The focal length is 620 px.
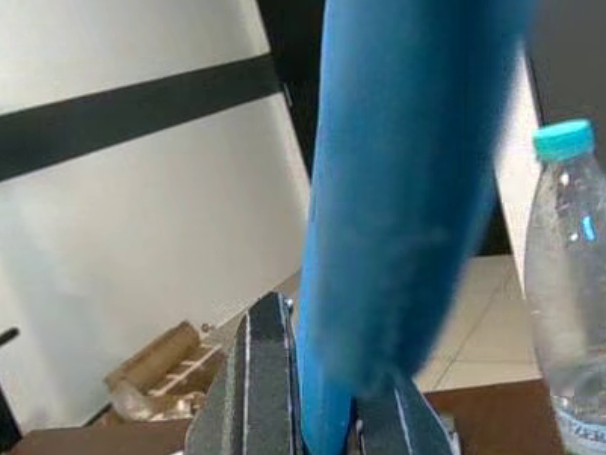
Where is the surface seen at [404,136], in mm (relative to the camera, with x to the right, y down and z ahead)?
(11, -10, 71)

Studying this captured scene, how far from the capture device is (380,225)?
7.4 centimetres

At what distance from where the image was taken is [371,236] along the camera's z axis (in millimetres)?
74

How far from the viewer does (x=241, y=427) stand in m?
0.07

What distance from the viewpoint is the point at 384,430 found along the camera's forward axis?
7.4cm

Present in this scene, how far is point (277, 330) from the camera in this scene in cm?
8.4

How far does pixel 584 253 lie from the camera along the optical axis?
13.09 inches

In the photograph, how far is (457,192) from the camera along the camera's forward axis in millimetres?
74

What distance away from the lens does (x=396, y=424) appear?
75mm

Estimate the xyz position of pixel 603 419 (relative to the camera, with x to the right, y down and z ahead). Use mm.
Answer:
(165, 105, 348)

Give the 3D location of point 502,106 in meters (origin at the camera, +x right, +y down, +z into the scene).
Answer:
(0.023, -0.014, 0.073)

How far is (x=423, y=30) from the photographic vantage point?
0.07m
